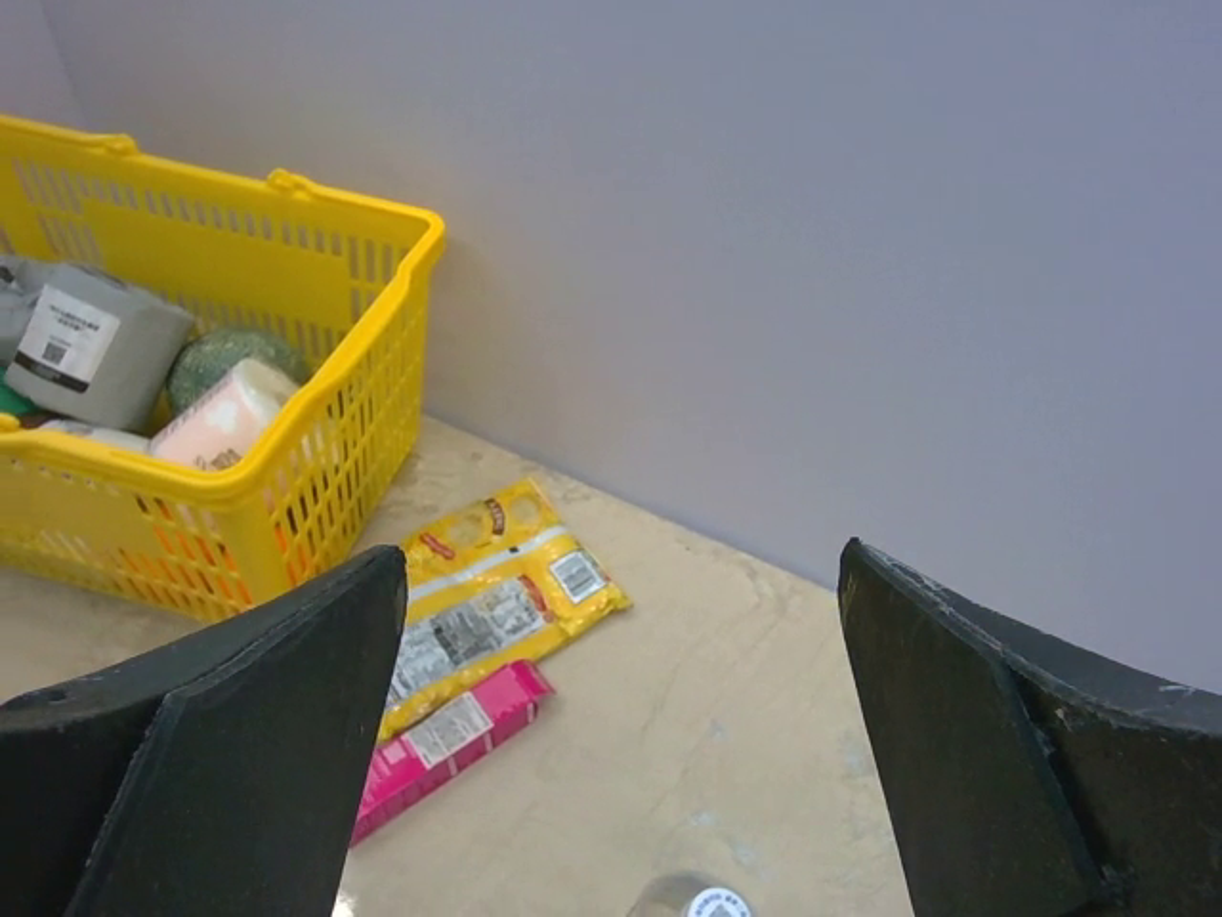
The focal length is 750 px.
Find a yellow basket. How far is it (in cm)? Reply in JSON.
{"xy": [298, 258], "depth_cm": 65.5}
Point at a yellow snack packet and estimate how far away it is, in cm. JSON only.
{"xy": [503, 583], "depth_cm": 63.4}
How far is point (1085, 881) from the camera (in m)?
0.071
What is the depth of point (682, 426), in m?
0.660
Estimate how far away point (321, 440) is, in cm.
51.3
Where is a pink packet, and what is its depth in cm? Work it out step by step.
Position in the image: (422, 759)
Endpoints: (421, 722), (456, 773)
Apparent size = √((456 − 421)² + (773 − 722)²) = 62 px
Actual size ≈ 4.4 cm
Depth = focal length × actual size / apparent size = 750 × 4.4 / 62 = 53.2 cm
